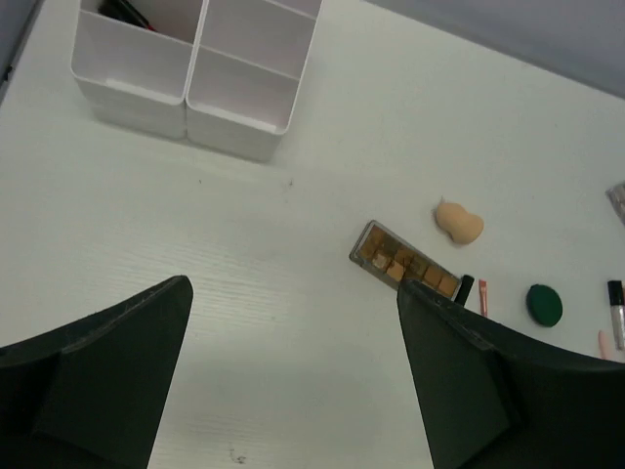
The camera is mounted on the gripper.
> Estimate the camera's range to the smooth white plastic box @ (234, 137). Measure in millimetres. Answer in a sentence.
The smooth white plastic box @ (234, 137) has a depth from the camera of 370 millimetres.
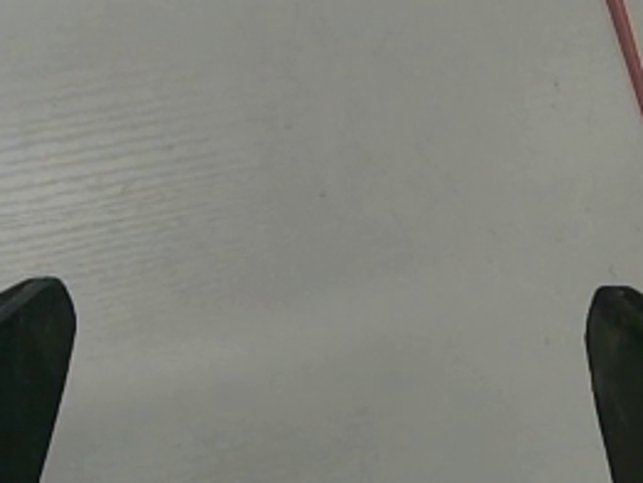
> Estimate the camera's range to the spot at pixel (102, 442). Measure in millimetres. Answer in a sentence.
The spot at pixel (102, 442) has a depth from the camera of 314 millimetres.
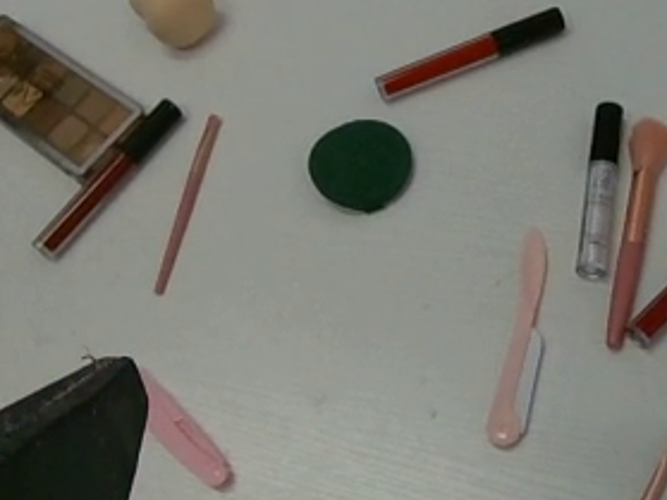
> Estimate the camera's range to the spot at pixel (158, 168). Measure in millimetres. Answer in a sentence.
The spot at pixel (158, 168) has a depth from the camera of 507 millimetres.
